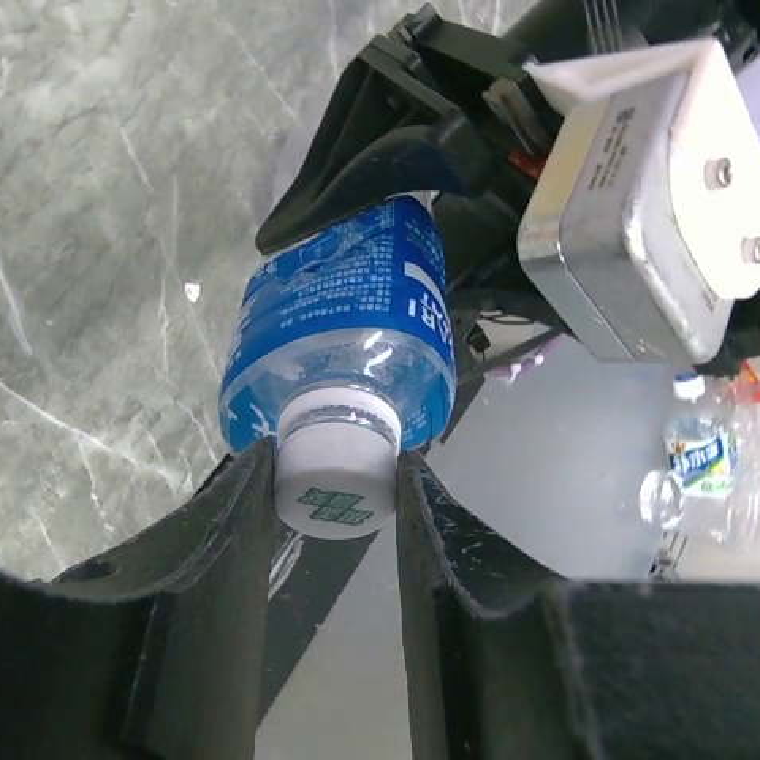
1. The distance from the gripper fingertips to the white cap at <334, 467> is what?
1.8 cm
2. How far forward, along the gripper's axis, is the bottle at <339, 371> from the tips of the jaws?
1.8 cm
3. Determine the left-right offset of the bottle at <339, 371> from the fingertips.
0.1 cm left
